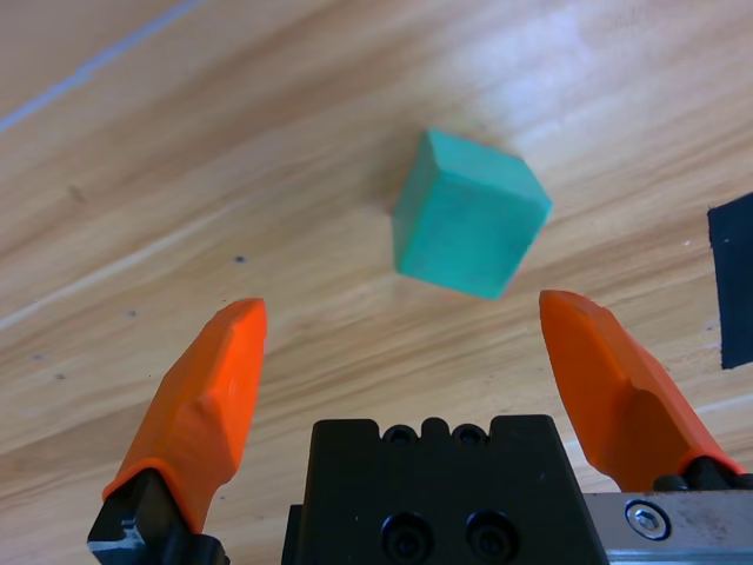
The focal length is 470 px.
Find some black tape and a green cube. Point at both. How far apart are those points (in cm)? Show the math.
Black tape: pixel (732, 279), depth ≈ 20.8 cm
Green cube: pixel (467, 215), depth ≈ 14.7 cm
Difference in the image plane ≈ 13.4 cm
Depth difference = 20.8 - 14.7 = 6.1 cm
Distance = √(difference in the image plane² + depth difference²) = √(13.4² + 6.1²) = 14.7 cm
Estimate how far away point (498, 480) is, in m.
0.067
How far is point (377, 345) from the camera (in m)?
0.236
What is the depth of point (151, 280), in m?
0.215
